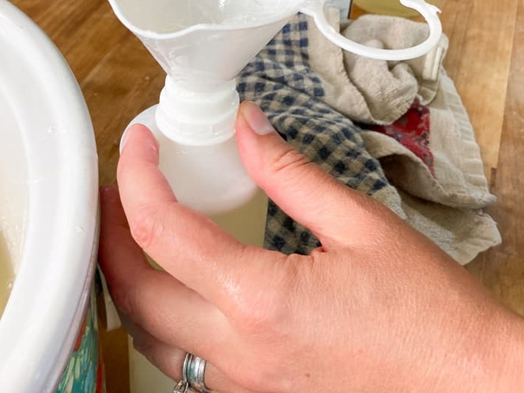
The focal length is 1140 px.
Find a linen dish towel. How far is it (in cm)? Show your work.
Position in the image: (375, 128)
Edge pixels: (275, 37), (500, 240)
Size in the image = sqrt((500 - 275)**2 + (240 - 37)**2) = 303 px
True size ~ 22.4 cm
Depth = focal length * true size / size in the image = 1140 * 22.4 / 303 = 84.3 cm
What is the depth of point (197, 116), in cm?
64.4
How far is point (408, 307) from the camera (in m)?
0.595
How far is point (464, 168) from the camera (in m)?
0.840
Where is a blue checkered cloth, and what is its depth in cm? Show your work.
Position in the image: (305, 128)
Edge pixels: (281, 30), (319, 244)
Size in the image = sqrt((319 - 281)**2 + (244 - 30)**2) = 217 px
True size ~ 15.6 cm
Depth = focal length * true size / size in the image = 1140 * 15.6 / 217 = 82.0 cm
